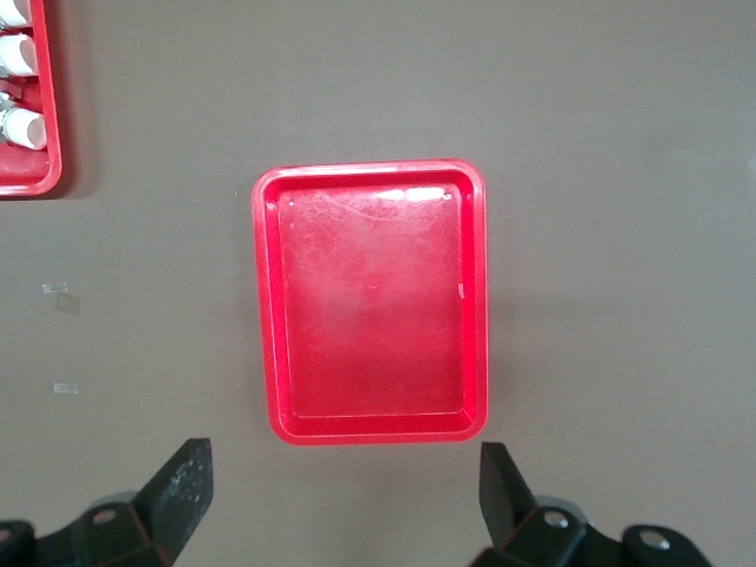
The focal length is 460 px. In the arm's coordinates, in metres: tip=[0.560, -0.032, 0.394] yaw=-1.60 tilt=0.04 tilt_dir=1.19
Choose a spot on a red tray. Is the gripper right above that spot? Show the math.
Red tray: pixel (372, 307)
Where the gripper would land: (382, 300)
Error right in the image ~ -0.013 m
Error up in the image ~ -0.008 m
Image right, in the arm's axes = (cos(yaw), sin(yaw)) = (cos(-1.60), sin(-1.60)) = (-0.029, -1.000)
Image up, in the arm's axes = (-sin(yaw), cos(yaw)) = (1.000, -0.029)
Move = error right * image right + error up * image up = -0.013 * (-0.029, -1.000) + (-0.008) * (1.000, -0.029) = (-0.008, 0.013) m
Target = tip + move = (0.560, -0.032) + (-0.008, 0.013) = (0.552, -0.019) m
Length of the move = sqrt((-0.008)**2 + 0.013**2) = 0.015 m
Lined up (within 0.02 m)? 0.015 < 0.02, so yes
